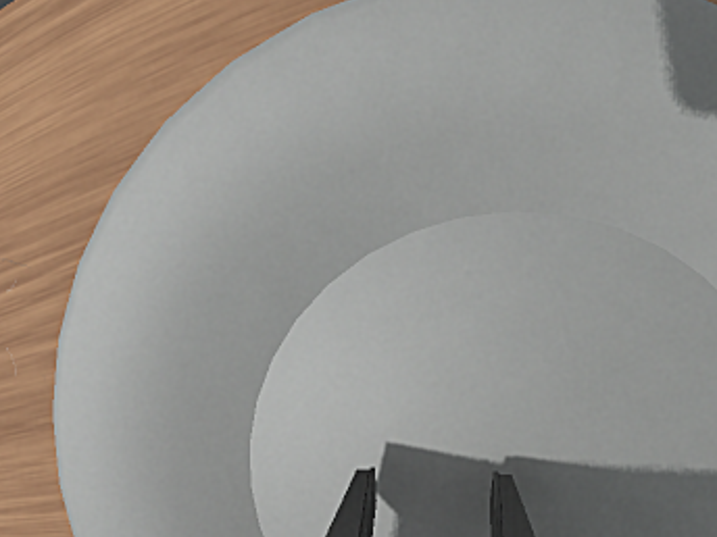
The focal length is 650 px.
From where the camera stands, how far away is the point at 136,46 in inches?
6.08

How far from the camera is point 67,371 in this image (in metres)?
0.142

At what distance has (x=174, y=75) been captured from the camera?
15.2cm

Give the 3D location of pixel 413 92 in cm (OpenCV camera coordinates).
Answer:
(1.0, -3.4, 12.3)

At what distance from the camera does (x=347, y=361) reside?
14.1 centimetres

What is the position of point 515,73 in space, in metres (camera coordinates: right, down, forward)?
(0.030, -0.038, 0.118)

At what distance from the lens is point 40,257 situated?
0.166 metres

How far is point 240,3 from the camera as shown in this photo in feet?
0.480

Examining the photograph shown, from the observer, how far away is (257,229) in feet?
0.449

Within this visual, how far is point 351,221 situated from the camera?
136 mm

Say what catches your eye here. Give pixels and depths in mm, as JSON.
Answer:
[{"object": "plate", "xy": [542, 323], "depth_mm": 129}]
